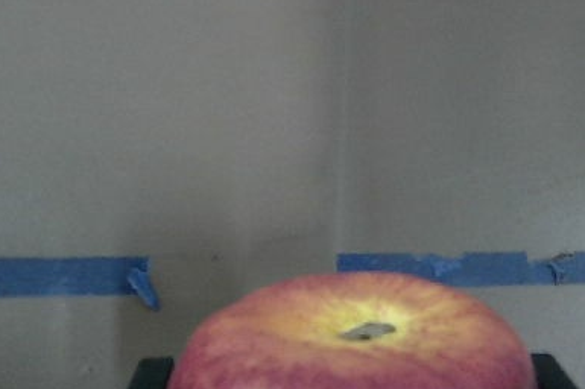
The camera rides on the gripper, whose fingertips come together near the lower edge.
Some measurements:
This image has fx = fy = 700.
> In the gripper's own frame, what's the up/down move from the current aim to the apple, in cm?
1.1 cm up
